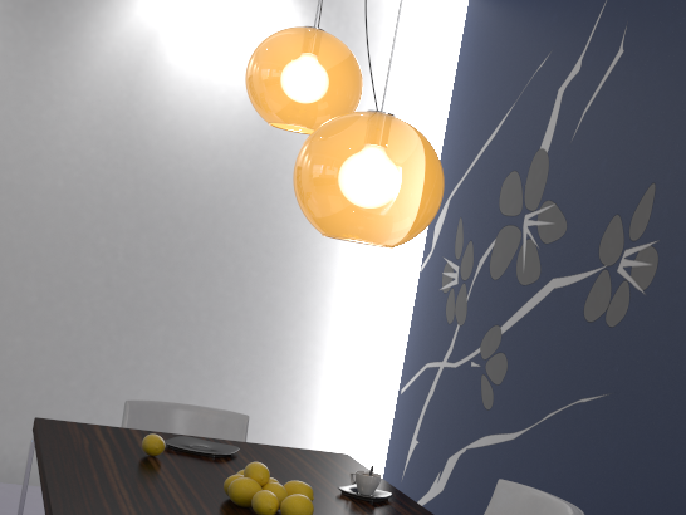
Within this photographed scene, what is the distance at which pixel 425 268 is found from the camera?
6.42 meters

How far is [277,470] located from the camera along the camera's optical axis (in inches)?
142

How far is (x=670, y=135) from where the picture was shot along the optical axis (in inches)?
166

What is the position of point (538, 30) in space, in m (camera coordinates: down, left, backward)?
(-1.13, -0.97, -5.52)

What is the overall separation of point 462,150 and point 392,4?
1113 millimetres

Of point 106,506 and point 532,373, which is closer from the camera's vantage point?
point 106,506

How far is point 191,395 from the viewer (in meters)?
6.45

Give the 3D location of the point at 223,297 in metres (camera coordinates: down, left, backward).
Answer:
(0.23, 0.69, -6.48)

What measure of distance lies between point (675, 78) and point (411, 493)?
2.81 m

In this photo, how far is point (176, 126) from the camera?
6.37 meters

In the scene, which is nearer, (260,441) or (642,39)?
(642,39)

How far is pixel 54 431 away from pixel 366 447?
3.35 metres

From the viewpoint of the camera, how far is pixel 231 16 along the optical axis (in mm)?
6436

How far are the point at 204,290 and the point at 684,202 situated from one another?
3.19 m

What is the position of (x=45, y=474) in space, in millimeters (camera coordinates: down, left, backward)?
(576, 786, -3010)

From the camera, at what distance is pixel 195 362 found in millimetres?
6448

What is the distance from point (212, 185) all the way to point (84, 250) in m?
0.80

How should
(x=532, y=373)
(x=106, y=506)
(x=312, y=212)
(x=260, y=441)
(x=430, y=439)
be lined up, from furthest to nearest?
(x=260, y=441) > (x=430, y=439) > (x=532, y=373) > (x=106, y=506) > (x=312, y=212)

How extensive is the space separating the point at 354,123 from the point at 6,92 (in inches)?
159

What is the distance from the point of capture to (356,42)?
21.8ft

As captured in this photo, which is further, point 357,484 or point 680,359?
point 680,359

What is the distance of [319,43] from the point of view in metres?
3.30

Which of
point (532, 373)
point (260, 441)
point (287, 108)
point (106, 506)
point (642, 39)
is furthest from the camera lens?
point (260, 441)
